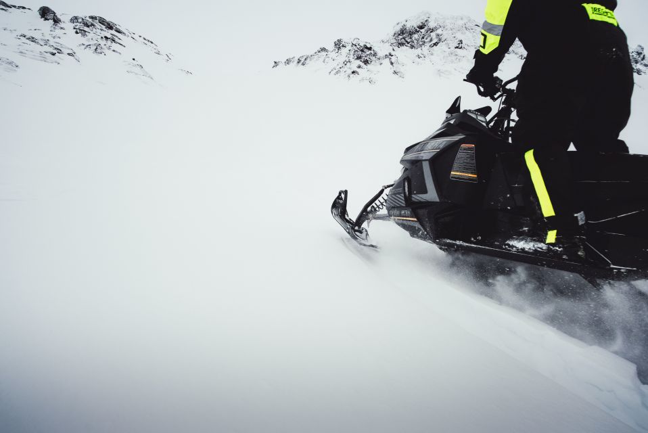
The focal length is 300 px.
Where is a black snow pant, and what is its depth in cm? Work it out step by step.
Location: (571, 118)
Endpoints: (546, 240), (601, 23)
Span in the image = √((601 - 546)² + (240 - 23)²) = 224 px
Real span ≈ 95.2 cm
Distance from the camera = focal length × real span / span in the image = 300 × 95.2 / 224 = 127.5 cm
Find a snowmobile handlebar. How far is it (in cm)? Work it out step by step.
Location: (499, 88)
Endpoints: (464, 80), (514, 90)
Span in the image = √((514 - 464)² + (90 - 80)²) = 51 px
Real span ≈ 28.2 cm
Distance from the camera = focal length × real span / span in the image = 300 × 28.2 / 51 = 165.9 cm
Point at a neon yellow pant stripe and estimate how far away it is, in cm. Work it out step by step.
Location: (541, 192)
Endpoints: (529, 151), (554, 241)
Span in the image = √((554 - 529)² + (241 - 151)²) = 93 px
Real span ≈ 40.3 cm
Distance from the camera = focal length × real span / span in the image = 300 × 40.3 / 93 = 130.0 cm
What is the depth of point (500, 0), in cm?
131.3
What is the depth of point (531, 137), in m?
1.33
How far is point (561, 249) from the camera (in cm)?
126.8
